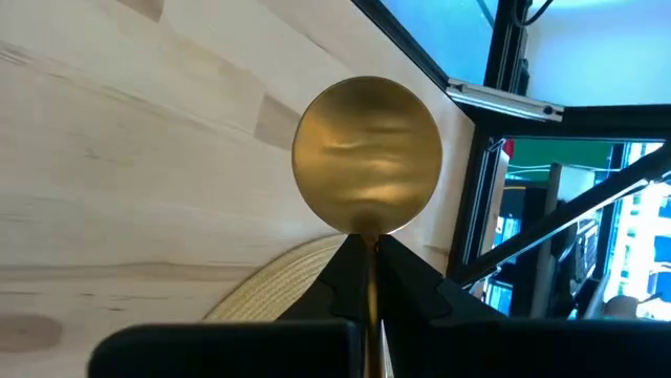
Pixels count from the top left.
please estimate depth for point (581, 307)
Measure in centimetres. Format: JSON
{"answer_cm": 82.5}
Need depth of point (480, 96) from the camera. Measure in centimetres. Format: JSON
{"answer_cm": 42.6}
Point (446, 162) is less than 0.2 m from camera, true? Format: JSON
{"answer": false}
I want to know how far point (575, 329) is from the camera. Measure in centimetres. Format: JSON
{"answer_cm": 3.5}
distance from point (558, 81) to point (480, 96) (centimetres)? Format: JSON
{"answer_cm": 312.6}
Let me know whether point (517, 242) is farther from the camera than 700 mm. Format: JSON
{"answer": false}
